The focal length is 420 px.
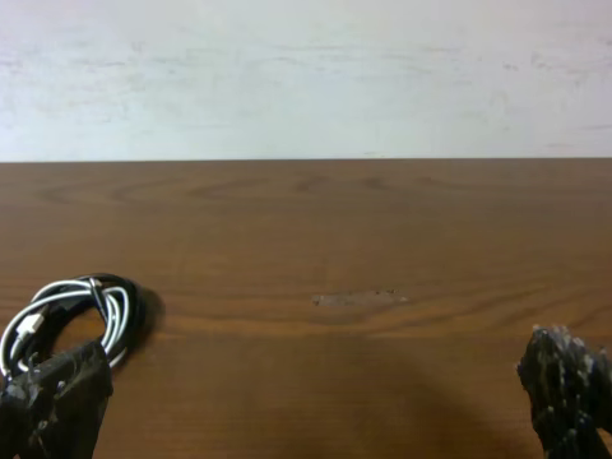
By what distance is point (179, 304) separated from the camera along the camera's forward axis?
0.35m

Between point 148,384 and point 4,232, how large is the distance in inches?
11.68

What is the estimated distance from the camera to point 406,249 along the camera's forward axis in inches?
16.59

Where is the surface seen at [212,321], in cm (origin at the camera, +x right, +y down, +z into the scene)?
(-7.6, 7.5, 33.8)

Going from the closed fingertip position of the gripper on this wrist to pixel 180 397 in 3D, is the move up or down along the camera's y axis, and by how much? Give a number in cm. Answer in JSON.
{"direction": "down", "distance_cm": 7.9}

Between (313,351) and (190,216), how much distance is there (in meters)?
0.24

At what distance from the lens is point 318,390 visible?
282 millimetres

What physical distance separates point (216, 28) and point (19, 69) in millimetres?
274

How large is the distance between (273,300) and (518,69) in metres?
0.46

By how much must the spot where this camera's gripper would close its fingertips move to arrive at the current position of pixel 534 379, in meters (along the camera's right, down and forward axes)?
(0.051, -0.002, -0.005)

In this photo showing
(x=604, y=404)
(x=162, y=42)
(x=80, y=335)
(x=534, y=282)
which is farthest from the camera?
(x=162, y=42)

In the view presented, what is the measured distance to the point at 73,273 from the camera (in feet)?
1.28

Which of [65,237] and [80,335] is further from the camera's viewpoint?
[65,237]

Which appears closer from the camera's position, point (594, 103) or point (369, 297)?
point (369, 297)

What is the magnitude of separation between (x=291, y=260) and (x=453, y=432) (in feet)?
0.68

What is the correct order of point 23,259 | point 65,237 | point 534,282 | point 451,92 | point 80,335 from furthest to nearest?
1. point 451,92
2. point 65,237
3. point 23,259
4. point 534,282
5. point 80,335

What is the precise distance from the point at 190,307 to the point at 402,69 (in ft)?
1.35

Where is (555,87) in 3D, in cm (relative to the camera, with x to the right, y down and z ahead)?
(34.1, -19.4, 56.2)

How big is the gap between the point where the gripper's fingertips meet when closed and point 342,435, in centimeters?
18.7

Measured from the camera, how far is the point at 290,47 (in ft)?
1.75

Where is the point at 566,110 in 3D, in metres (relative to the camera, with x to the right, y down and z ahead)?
(0.367, -0.168, 0.577)

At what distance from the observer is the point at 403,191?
0.53 metres

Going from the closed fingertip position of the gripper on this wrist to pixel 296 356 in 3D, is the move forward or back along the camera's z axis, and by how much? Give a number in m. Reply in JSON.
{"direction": "forward", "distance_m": 0.213}

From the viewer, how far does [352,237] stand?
17.34 inches

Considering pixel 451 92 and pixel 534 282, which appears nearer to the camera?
pixel 534 282

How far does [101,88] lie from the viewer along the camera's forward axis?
0.56 meters

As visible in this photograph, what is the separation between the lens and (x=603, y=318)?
1.106 feet
